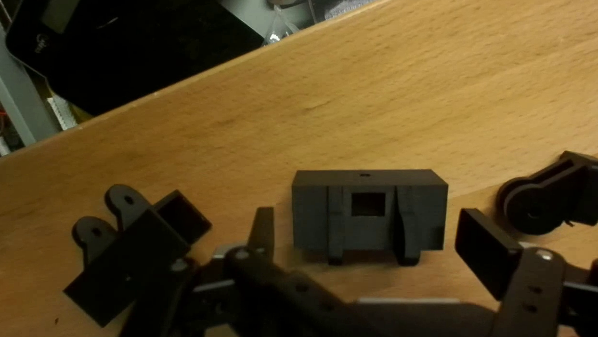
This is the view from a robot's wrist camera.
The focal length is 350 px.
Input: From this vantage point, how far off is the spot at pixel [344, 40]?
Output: 0.188 metres
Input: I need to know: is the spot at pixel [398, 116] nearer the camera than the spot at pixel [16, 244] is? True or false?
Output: True
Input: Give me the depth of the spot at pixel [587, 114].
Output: 0.186 metres
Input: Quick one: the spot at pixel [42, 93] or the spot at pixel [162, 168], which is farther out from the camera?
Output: The spot at pixel [42, 93]
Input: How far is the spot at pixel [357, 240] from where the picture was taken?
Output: 0.174 metres
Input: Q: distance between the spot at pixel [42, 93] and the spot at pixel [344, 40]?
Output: 0.317 metres
